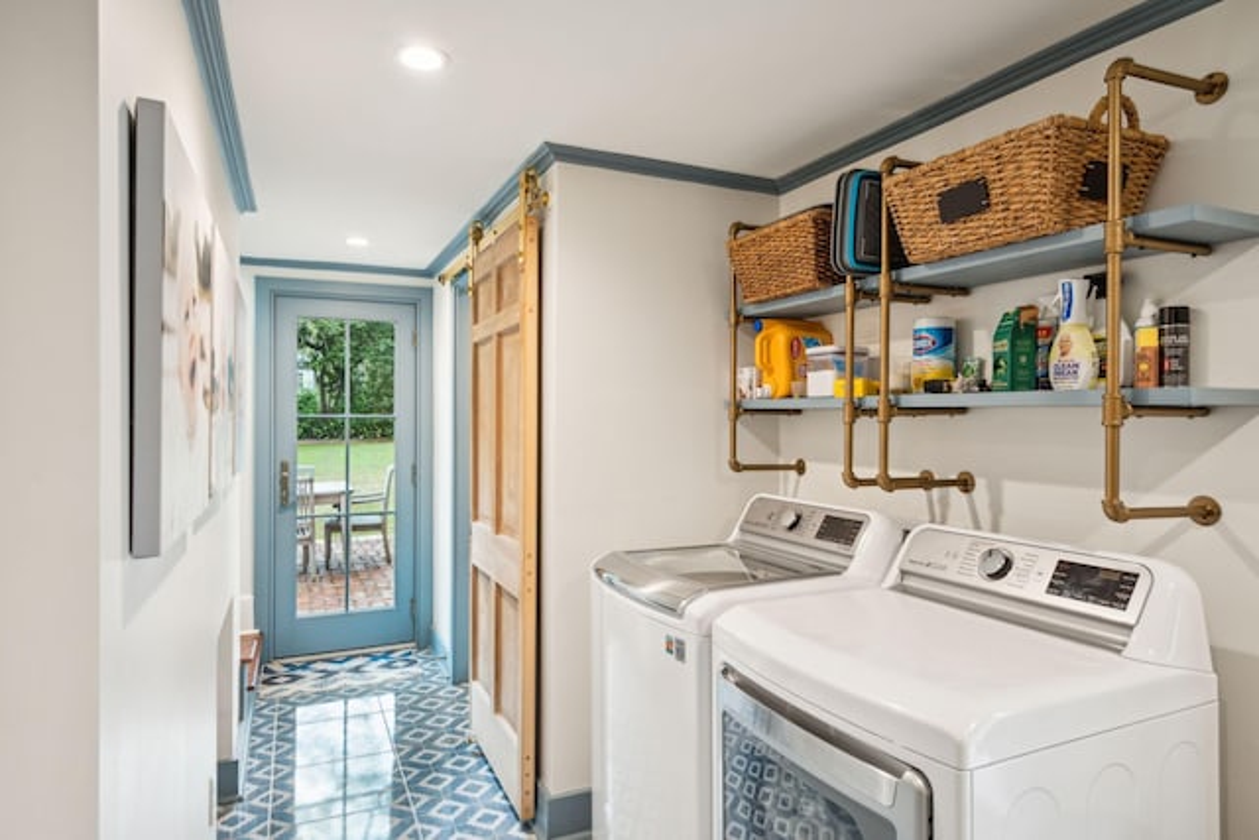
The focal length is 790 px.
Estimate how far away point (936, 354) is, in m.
2.025
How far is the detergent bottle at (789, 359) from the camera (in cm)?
258.8
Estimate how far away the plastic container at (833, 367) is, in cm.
236.3
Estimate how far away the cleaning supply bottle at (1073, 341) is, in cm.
162.9
